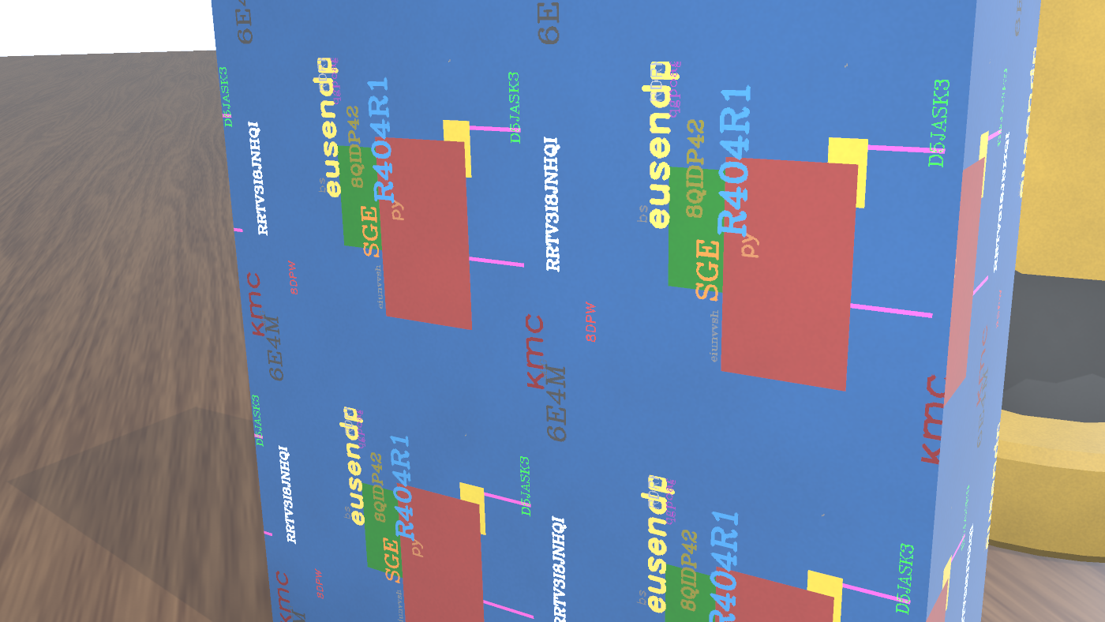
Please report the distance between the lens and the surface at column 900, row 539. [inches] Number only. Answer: 7.3
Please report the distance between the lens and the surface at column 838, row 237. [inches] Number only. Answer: 7.0
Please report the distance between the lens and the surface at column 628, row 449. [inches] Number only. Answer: 8.3
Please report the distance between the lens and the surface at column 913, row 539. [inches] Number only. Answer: 7.3
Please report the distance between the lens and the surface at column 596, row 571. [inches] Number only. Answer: 8.7
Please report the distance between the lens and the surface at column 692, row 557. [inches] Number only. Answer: 8.2
